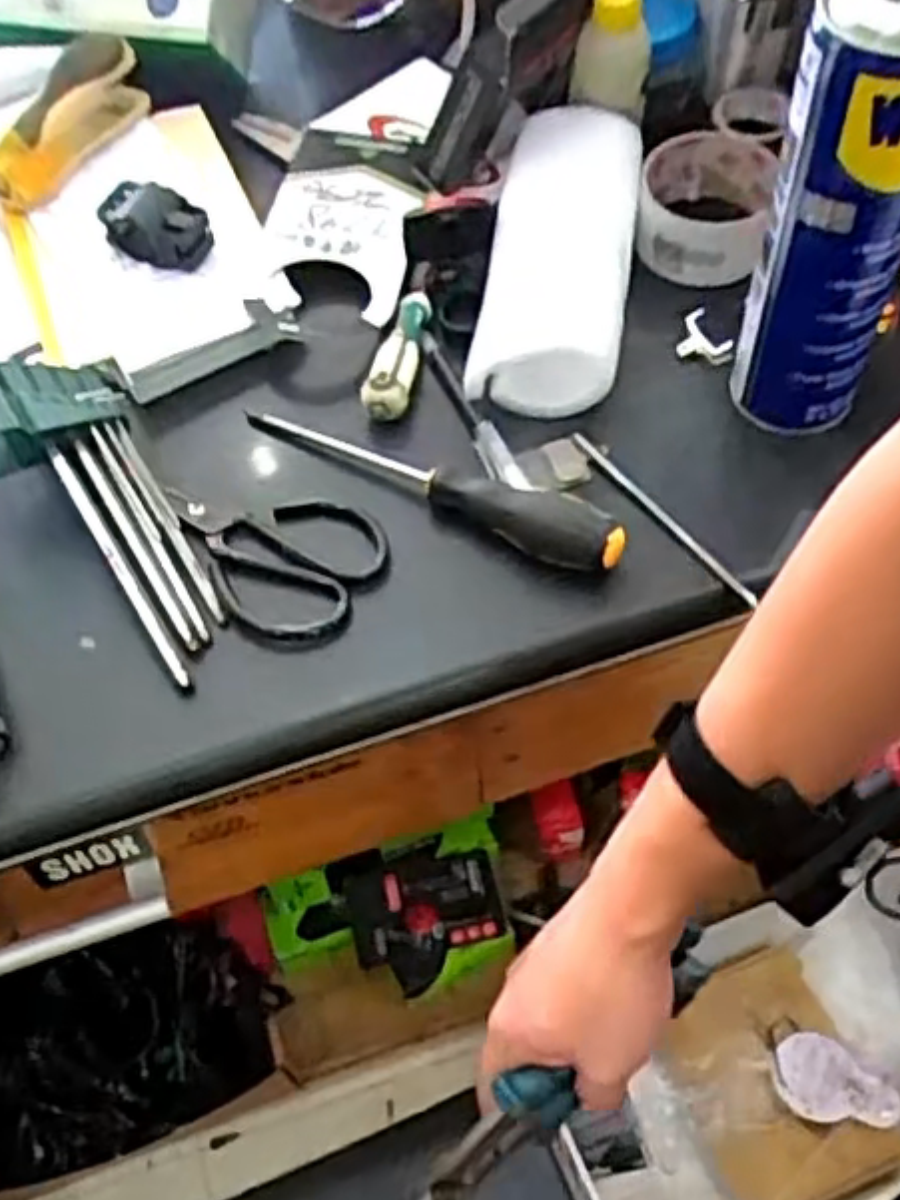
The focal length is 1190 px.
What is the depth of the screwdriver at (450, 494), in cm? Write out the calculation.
Opposite edges: (251, 413), (619, 562)
True size across the line of sight ~ 20.6 cm
Size in the image = sqrt((619 - 251)**2 + (562 - 413)**2) = 397 px
Distance = focal length * true size / size in the image = 1190 * 20.6 / 397 = 61.7 cm
